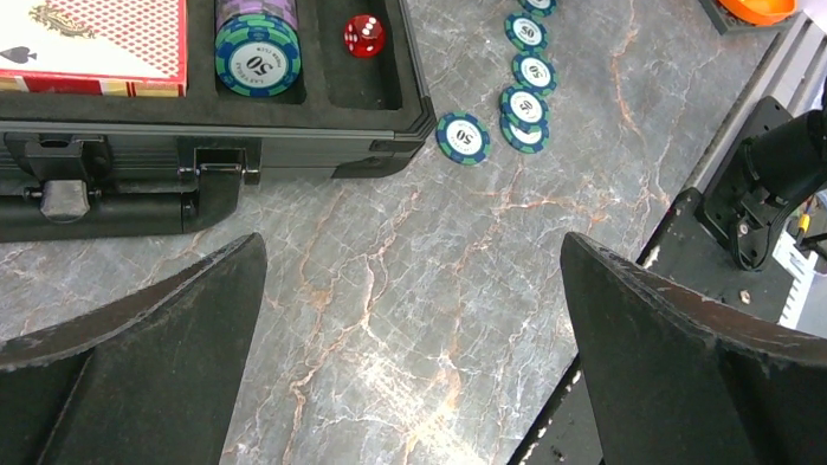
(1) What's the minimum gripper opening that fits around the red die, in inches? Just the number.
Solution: 0.9
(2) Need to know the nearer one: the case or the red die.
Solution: case
